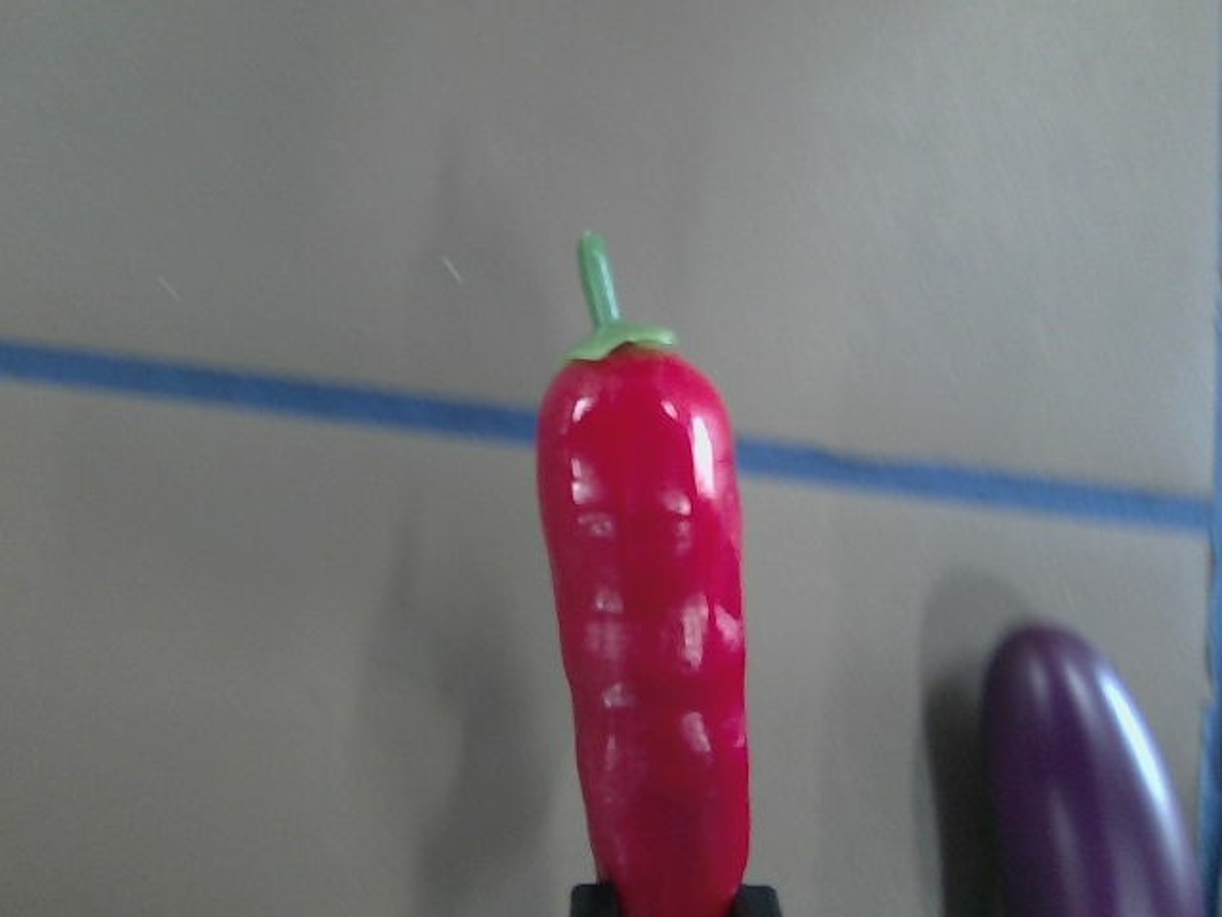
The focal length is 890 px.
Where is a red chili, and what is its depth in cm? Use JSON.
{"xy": [638, 486], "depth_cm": 14.3}
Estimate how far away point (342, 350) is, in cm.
24.3
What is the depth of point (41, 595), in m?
0.23
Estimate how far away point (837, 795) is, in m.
0.24
